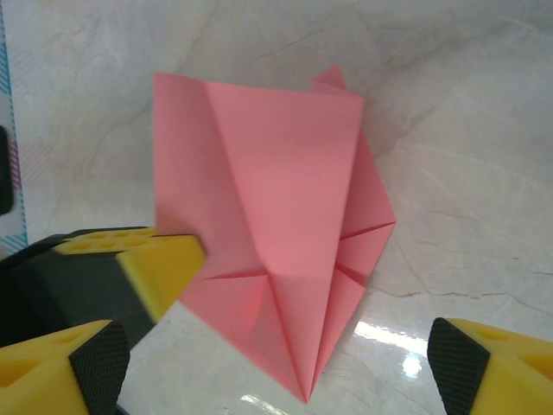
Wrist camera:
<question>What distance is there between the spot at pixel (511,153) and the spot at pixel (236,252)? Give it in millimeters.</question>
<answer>About 138 millimeters.</answer>
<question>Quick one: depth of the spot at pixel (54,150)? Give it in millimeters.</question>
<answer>Around 483 millimeters.</answer>
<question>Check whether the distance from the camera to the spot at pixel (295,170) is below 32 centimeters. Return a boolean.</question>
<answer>true</answer>
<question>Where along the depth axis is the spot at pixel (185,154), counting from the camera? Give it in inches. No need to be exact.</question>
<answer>The camera is 6 inches from the spot at pixel (185,154).</answer>
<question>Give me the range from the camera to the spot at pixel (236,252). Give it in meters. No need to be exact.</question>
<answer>Roughly 0.18 meters.</answer>
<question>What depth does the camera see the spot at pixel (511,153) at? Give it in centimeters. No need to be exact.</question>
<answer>The depth is 15 centimeters.</answer>
